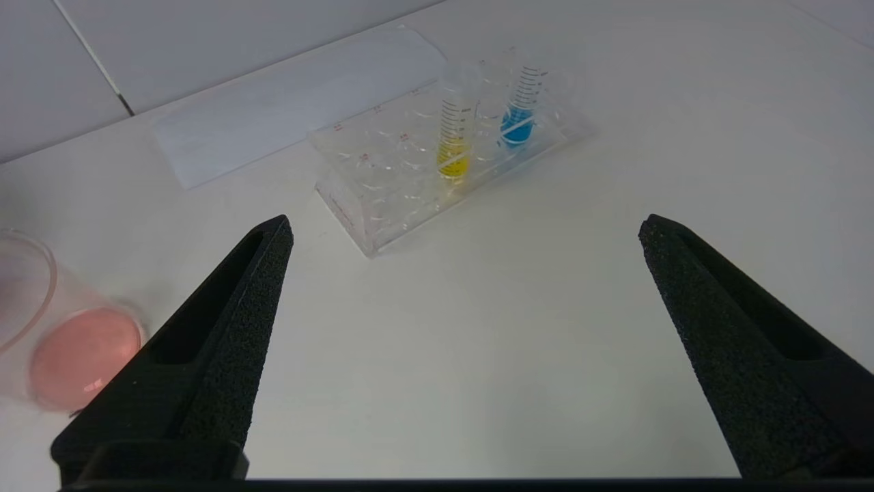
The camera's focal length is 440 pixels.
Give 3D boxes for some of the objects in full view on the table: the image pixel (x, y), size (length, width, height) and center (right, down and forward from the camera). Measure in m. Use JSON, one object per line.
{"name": "clear plastic tube rack", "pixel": [387, 169], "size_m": [0.300, 0.145, 0.116], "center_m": [0.024, -0.144, 0.395]}

